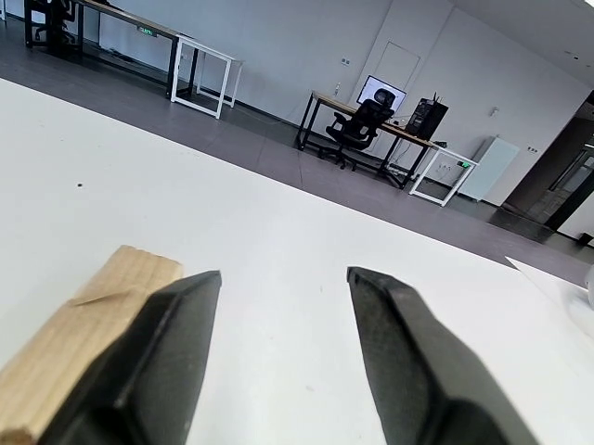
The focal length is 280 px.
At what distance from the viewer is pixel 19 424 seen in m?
0.078

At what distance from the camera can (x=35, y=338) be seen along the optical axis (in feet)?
0.330

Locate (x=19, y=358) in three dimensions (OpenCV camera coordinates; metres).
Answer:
(-0.092, 0.038, 0.093)

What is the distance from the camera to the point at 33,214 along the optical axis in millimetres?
181

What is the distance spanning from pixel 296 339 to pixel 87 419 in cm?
13.6

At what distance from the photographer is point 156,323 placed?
0.204ft

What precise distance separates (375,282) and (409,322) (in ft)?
0.057

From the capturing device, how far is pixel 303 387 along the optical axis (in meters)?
0.151

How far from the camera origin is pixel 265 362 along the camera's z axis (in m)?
0.155

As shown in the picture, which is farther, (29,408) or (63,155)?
(63,155)

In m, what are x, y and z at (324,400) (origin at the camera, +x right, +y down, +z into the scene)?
(0.017, 0.082, 0.149)

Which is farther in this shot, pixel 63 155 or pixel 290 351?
pixel 63 155

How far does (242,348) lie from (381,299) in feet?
0.354

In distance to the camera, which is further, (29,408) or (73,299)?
(73,299)

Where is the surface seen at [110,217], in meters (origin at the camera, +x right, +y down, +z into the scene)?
(-0.132, -0.020, 0.204)

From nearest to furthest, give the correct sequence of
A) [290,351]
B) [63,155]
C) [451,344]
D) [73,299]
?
[451,344], [73,299], [290,351], [63,155]

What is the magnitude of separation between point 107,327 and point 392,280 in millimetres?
112

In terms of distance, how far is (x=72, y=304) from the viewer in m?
0.117

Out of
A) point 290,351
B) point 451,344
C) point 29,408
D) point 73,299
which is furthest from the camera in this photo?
point 290,351

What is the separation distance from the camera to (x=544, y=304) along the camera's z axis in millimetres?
356

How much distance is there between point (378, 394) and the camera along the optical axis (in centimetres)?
7.5

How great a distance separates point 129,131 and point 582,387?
0.520 meters
